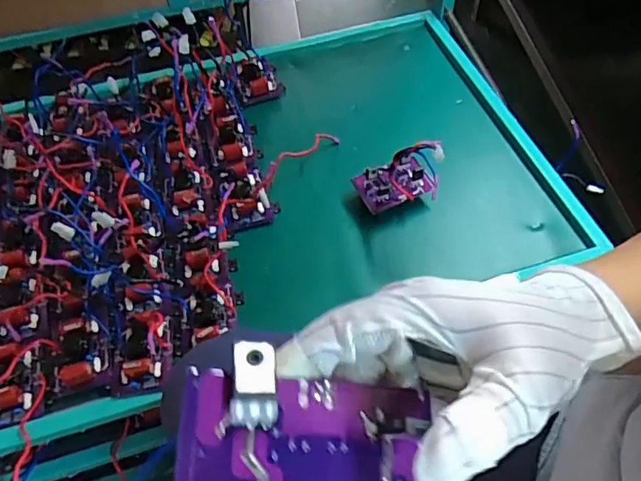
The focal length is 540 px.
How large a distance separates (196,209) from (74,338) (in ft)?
0.727

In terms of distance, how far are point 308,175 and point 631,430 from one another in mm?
548

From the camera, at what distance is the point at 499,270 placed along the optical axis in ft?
2.306

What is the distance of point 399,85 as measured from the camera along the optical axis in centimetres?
86.5

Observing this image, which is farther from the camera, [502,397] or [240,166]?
[240,166]

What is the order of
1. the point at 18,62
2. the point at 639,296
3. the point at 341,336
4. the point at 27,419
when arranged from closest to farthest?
the point at 341,336
the point at 639,296
the point at 27,419
the point at 18,62

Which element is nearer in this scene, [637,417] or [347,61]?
[637,417]

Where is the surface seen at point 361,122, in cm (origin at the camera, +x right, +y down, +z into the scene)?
(6.2, -18.0, 82.9)

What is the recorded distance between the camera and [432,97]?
85.0 centimetres

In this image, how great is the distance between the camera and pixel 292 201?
0.736 metres

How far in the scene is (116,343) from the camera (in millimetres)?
620

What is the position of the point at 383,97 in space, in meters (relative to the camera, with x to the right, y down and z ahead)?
(0.099, -0.225, 0.854)

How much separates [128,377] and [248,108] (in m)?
0.460

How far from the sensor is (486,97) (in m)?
0.847

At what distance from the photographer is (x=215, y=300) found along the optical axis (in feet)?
2.099

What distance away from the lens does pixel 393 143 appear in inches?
32.31

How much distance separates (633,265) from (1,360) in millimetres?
615

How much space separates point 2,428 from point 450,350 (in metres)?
0.547

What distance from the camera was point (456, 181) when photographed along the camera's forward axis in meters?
0.738

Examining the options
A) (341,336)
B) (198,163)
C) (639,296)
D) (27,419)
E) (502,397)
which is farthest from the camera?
(198,163)

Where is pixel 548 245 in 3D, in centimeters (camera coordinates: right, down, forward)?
(29.2, 0.6, 69.5)

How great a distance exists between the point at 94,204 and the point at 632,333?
0.645 metres

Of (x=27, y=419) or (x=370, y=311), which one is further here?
(x=27, y=419)
